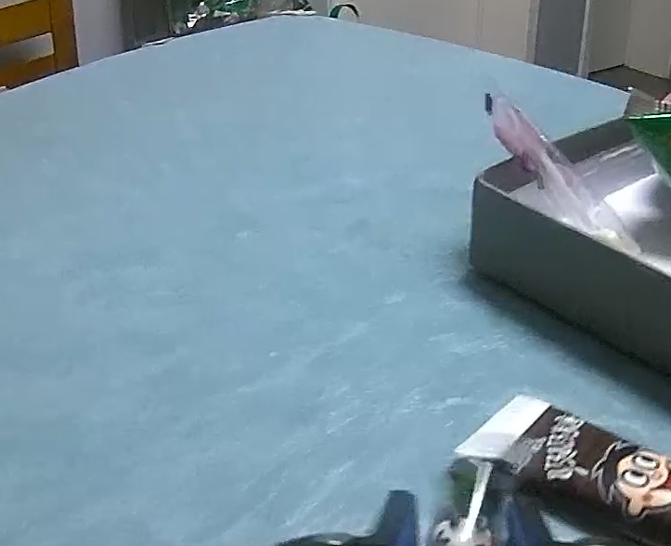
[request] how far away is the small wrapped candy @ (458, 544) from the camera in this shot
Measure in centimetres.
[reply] Approximately 14.2 centimetres.
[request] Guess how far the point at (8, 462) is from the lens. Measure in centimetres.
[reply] Approximately 19.2 centimetres.
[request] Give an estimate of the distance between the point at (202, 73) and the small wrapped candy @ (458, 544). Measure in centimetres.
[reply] Approximately 44.0 centimetres.
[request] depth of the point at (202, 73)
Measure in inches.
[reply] Approximately 19.9 inches.
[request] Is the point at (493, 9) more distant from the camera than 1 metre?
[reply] Yes.
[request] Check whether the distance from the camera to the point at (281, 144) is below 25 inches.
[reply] Yes.
